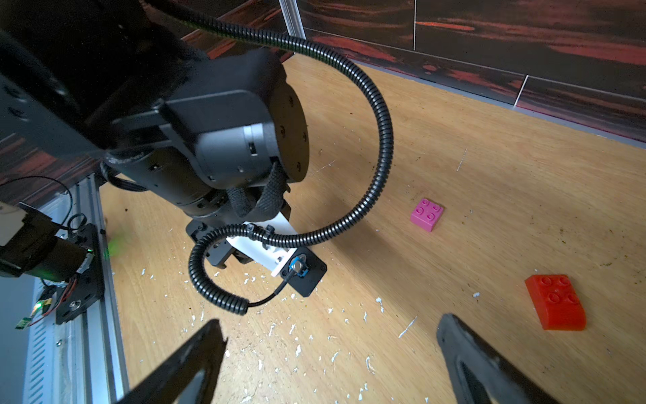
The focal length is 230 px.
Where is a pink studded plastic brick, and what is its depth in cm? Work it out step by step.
Pixel: (425, 216)
Endpoints: (419, 226), (433, 202)
Apparent span = √((433 - 419)² + (226 - 202)²) = 28 px
Real span ≈ 3.7 cm
Distance = focal length · real span / apparent span = 230 · 3.7 / 28 = 30.4 cm
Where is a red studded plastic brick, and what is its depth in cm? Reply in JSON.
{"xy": [559, 309], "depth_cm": 22.3}
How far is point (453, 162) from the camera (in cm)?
37.1
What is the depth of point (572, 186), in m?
0.307
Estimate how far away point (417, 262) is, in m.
0.297
